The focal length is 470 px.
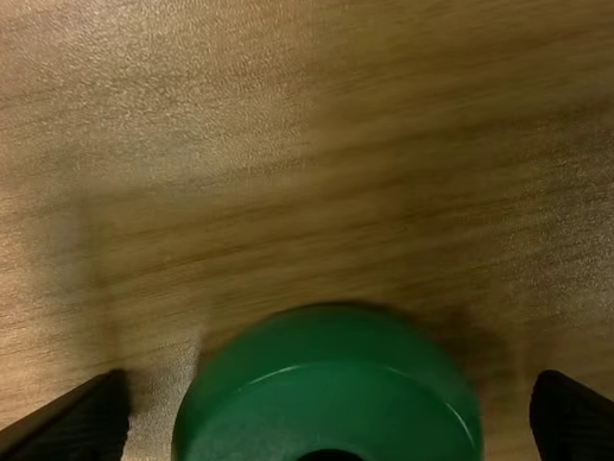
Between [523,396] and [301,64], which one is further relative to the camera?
[523,396]

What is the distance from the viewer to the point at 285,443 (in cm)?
6.8

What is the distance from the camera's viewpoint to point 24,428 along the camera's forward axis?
0.068 metres

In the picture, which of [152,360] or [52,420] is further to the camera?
[152,360]

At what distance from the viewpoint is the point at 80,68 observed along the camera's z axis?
7.4 centimetres

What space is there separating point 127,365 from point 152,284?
0.019m

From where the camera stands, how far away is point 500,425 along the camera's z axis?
9.8 centimetres

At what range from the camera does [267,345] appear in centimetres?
7.2

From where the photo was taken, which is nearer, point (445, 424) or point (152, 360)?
point (445, 424)

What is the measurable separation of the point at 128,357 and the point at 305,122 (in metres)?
0.056

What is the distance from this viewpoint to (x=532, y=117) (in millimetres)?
77

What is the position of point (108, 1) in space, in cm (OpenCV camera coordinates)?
(-2.9, -3.4, 7.1)

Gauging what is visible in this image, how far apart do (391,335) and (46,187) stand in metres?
0.062

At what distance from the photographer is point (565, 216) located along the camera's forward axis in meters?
0.083

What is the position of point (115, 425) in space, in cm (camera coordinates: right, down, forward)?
(-3.5, 3.6, 8.4)

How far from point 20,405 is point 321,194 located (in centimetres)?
7.4

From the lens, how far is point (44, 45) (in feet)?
0.238

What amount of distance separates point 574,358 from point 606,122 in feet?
0.156

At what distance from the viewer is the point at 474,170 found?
0.080 m

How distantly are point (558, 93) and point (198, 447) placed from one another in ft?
0.264

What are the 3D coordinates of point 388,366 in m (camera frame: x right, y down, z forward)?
(0.012, 0.020, 0.067)
